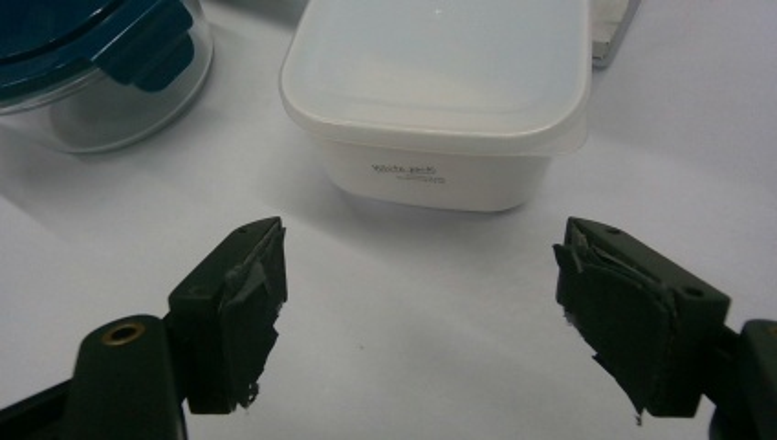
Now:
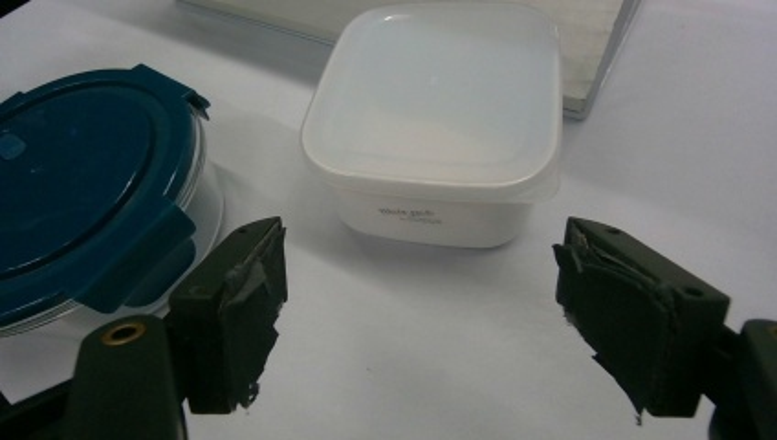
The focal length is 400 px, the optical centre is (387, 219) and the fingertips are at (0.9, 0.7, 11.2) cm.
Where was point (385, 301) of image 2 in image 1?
[380, 271]
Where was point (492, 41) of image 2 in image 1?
out of view
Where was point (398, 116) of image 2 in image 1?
[395, 54]
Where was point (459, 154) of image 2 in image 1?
[467, 99]
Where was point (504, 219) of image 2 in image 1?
[519, 176]
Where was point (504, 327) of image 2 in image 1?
[515, 300]
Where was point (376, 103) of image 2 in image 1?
[369, 39]
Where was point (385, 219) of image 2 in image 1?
[380, 177]
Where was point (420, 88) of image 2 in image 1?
[422, 23]
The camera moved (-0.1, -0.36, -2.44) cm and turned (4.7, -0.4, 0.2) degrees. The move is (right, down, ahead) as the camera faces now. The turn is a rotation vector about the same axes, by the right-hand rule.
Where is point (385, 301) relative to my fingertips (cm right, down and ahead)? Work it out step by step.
In image 1: (380, 271)
Lens distortion: small
Corrected for the turn = (380, 271) rotated by (-4.7, 0.4, -0.2) degrees = (383, 305)
Shift in y = 305 - 301 = 4 px, too small to triangulate
Estimated depth ~ 20.2 cm
Right of the camera = (x - centre x) * depth / focal length = (385 - 387) * 20.2 / 400 = -0.1 cm
Down from the camera = (y - centre y) * depth / focal length = (301 - 219) * 20.2 / 400 = 4.1 cm
Offset = (right, down, depth) - fingertips = (-0.1, 4.1, 20.2) - (0.9, 0.7, 11.2) = (-1.0, 3.4, 9.0) cm
Between the fingers? no
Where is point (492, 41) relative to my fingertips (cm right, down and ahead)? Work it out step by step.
In image 1: out of view, so can't triangulate
Estimated depth ~ 19.5 cm
Right of the camera = (x - centre x) * depth / focal length = (492 - 387) * 19.5 / 400 = 5.1 cm
Down from the camera = (y - centre y) * depth / focal length = (41 - 219) * 19.5 / 400 = -8.7 cm
Offset = (right, down, depth) - fingertips = (5.1, -8.7, 19.5) - (0.9, 0.7, 11.2) = (4.2, -9.4, 8.3) cm
Between the fingers? no
